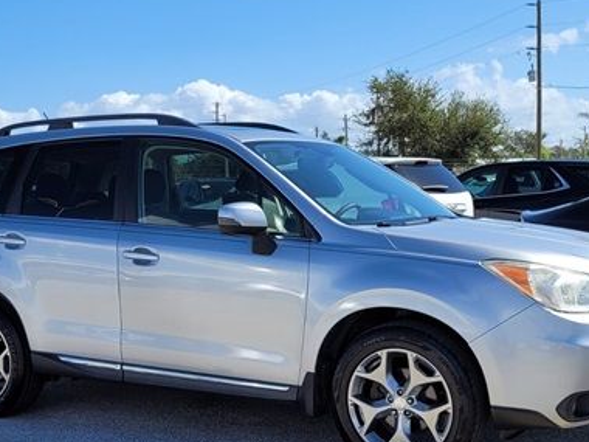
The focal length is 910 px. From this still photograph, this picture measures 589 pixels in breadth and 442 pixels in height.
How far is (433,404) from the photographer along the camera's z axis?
173 inches

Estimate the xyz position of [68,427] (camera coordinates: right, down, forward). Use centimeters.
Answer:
(-137, 125, 542)

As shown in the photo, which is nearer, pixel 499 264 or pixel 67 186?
pixel 499 264

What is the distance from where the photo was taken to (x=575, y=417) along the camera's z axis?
166 inches

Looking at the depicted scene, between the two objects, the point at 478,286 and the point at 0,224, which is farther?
the point at 0,224

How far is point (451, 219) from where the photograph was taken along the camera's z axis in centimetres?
526

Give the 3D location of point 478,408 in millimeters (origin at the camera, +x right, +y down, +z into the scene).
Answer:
(865, 883, 4277)

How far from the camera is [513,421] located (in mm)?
4229

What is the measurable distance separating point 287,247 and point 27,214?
188 centimetres

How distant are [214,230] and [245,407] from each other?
1.44 m

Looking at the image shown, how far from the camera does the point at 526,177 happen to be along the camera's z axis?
12.3 metres

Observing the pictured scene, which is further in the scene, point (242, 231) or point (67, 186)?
point (67, 186)

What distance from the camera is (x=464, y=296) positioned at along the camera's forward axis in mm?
4271

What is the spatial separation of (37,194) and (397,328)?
2.54m

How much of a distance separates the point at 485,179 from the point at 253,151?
8367 mm

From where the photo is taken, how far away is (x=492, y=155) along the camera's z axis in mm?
49300

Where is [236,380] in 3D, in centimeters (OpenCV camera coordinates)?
(-31, 86, 484)

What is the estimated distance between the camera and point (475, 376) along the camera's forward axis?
14.1 feet

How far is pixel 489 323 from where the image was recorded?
13.8 ft

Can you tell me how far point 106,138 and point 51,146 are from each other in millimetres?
431

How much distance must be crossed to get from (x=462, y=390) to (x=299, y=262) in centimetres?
103
